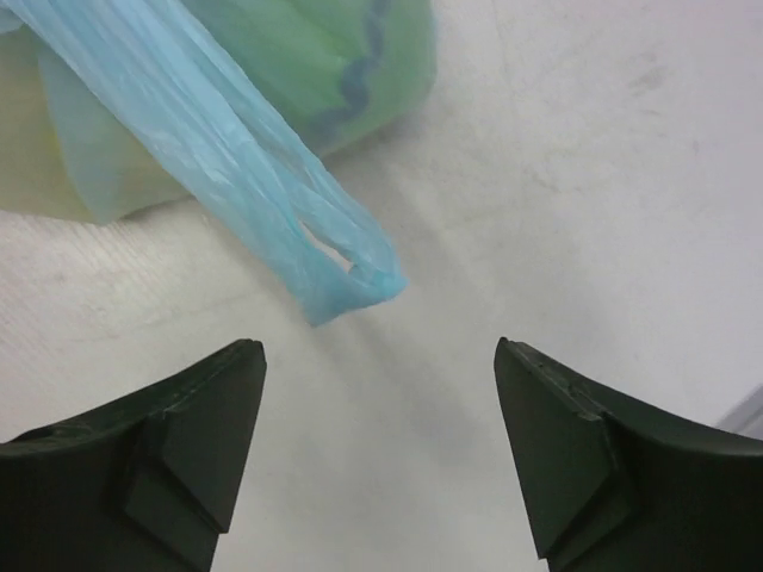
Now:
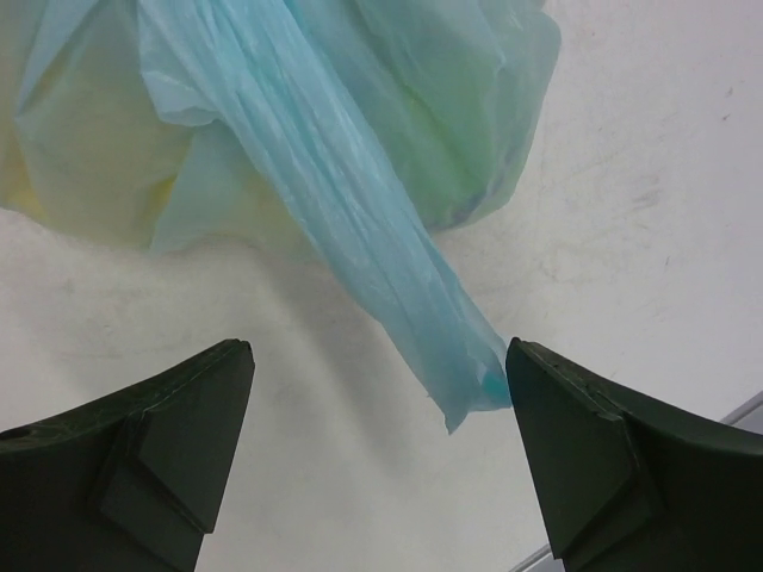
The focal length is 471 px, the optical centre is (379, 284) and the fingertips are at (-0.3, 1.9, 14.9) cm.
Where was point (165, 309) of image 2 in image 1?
[149, 284]
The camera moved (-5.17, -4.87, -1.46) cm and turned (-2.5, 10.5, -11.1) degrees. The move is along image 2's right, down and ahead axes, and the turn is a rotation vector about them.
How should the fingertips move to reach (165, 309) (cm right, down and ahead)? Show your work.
Same point in image 1: (149, 284)
Lens distortion: small
With the camera's turn undone = (149, 284) rotated by (2.5, -10.5, 11.1) degrees = (37, 204)
Parallax in x = 37 - 165 = -128 px
Pixels from centre = 37 - 379 = -342 px
Depth = (focal length * move right - pixels from centre * move ahead) / parallax = (471 * (-5.17) - (-342) * (-1.46)) / (-128) = (-2435.07 - 499.32) / (-128) = -2934.39 / (-128) = 22.9 cm
Right of the camera = (x - centre x) * depth / focal length = (165 - 379) * 22.9 / 471 = -10.4 cm
Down from the camera = (y - centre y) * depth / focal length = (309 - 284) * 22.9 / 471 = 1.2 cm
Offset = (right, down, depth) - fingertips = (-10.4, 1.2, 22.9) - (-0.3, 1.9, 14.9) = (-10.1, -0.7, 8.0) cm
Would the fingertips close on that exact spot? no
